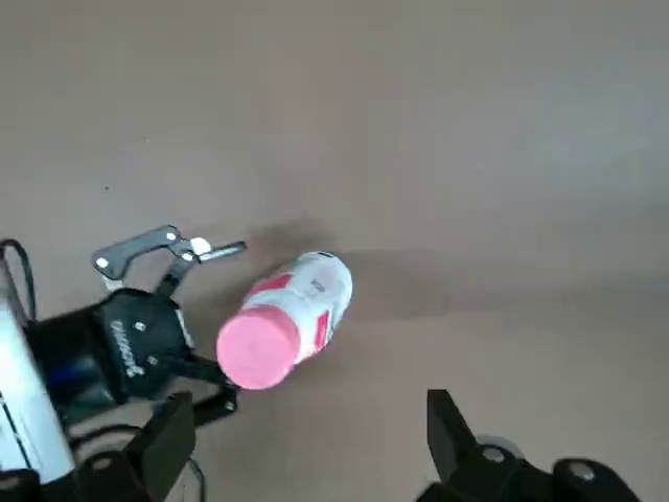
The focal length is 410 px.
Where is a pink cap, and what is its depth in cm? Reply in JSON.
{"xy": [258, 340], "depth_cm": 19.9}
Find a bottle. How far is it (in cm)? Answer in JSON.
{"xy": [289, 316], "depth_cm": 21.4}
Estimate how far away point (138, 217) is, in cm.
41.2
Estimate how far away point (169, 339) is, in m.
0.25
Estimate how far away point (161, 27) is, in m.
0.39
